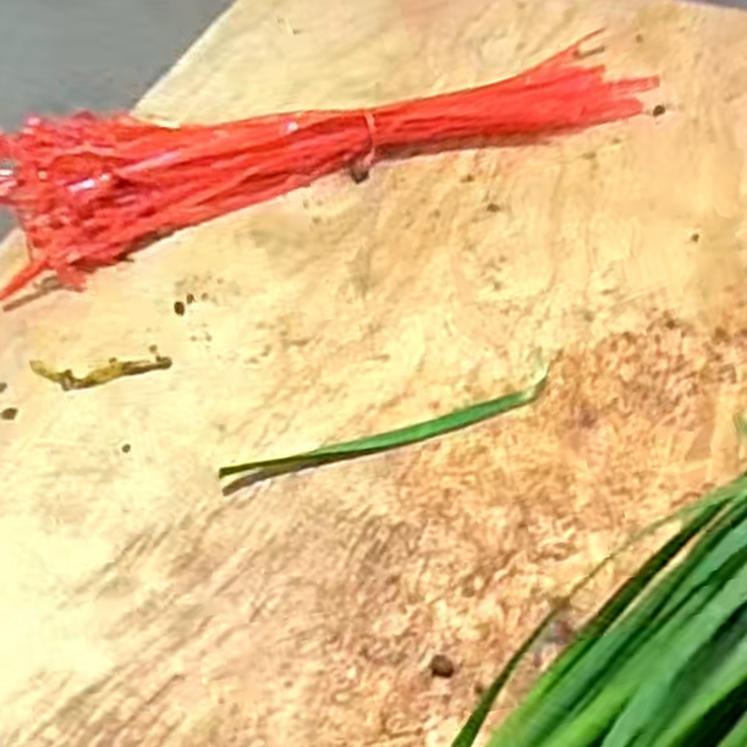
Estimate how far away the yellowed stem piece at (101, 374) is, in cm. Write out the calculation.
Edges: (33, 371), (172, 363)
True size ≈ 6.1 cm
Size in pixels = sqrt((172 - 33)^2 + (371 - 363)^2) = 139 px
Focal length ≈ 950 px
Depth = focal length * true size / size in pixels = 950 * 6.1 / 139 = 41.7 cm
